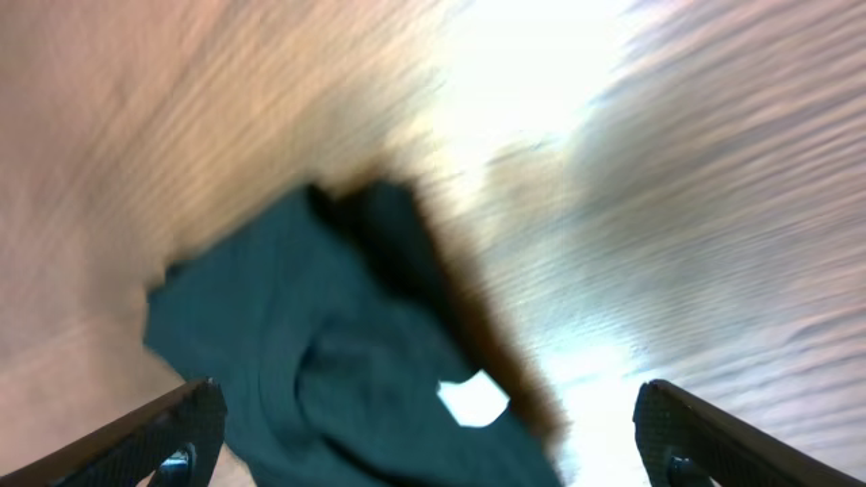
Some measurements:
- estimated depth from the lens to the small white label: 23.5 cm
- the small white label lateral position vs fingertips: Right 2.4 cm
